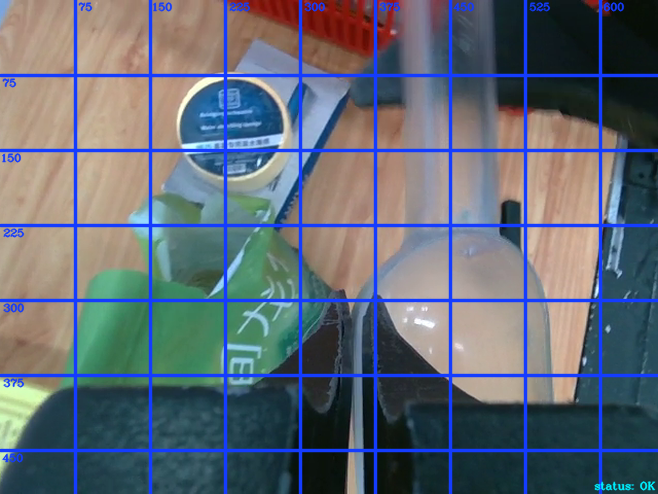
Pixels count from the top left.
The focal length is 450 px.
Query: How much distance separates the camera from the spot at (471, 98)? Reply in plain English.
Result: The camera is 12.8 cm from the spot at (471, 98).
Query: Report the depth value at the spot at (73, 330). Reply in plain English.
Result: It's about 45.5 cm away.
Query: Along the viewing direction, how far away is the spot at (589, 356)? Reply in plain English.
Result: Looks like 44.5 cm.
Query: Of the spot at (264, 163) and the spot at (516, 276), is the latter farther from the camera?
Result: no
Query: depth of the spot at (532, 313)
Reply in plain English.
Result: 13.7 cm, roughly.
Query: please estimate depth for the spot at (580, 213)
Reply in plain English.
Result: The depth is 47.5 cm.
